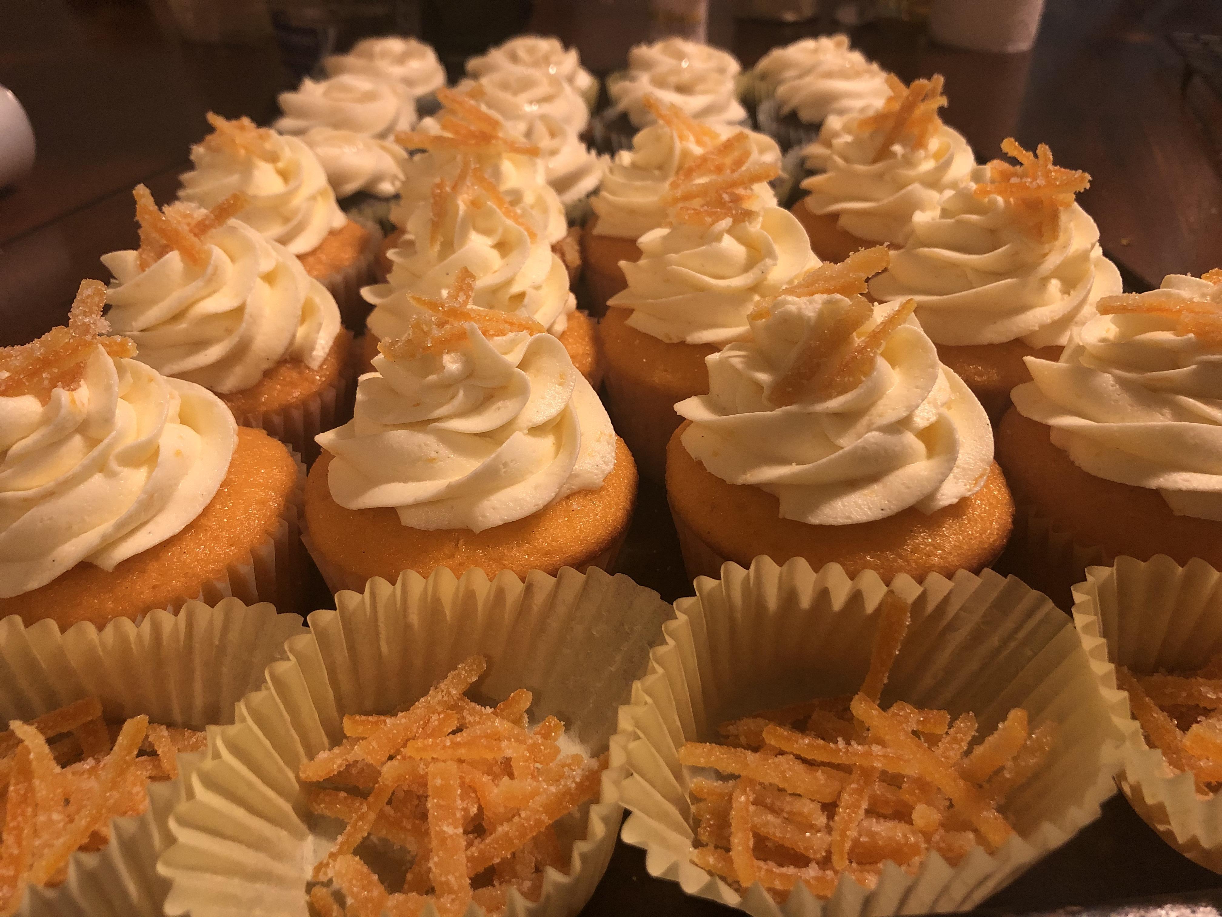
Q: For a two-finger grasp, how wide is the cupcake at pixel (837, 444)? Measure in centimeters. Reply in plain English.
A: Looks like 6.7 cm.
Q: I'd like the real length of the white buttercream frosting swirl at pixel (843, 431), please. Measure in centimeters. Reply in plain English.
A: Probably 6.4 cm.
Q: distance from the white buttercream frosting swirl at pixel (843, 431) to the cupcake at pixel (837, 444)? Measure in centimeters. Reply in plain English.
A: They're about 0.3 cm apart.
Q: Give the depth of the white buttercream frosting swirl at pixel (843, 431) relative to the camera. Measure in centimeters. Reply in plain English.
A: I'd estimate 18.2 cm.
